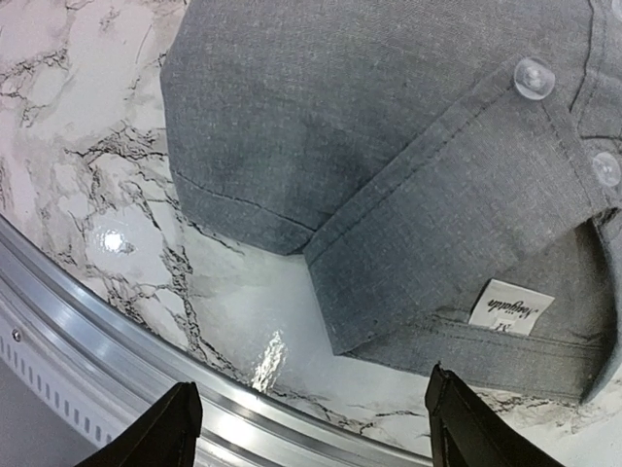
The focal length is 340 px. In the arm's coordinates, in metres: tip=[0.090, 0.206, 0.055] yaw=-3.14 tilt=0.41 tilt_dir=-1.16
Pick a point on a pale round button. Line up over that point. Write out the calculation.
Pale round button: at (535, 80)
Where the gripper would land: (323, 342)
Offset right in the image ≈ 0.063 m
Offset up in the image ≈ 0.093 m
Image right, in the arm's axes = (cos(yaw), sin(yaw)) = (cos(-3.14), sin(-3.14)) = (-1.000, -0.002)
Image up, in the arm's axes = (-sin(yaw), cos(yaw)) = (0.002, -1.000)
Move = offset right · image right + offset up · image up = 0.063 · (-1.000, -0.002) + 0.093 · (0.002, -1.000) = (-0.063, -0.093) m
New position = tip + move = (0.090, 0.206) + (-0.063, -0.093) = (0.027, 0.113) m
Distance to move = √((-0.063)² + (-0.093)²) = 0.112 m
Lined up before the move (within 0.02 m)? 0.112 ≥ 0.02, so no
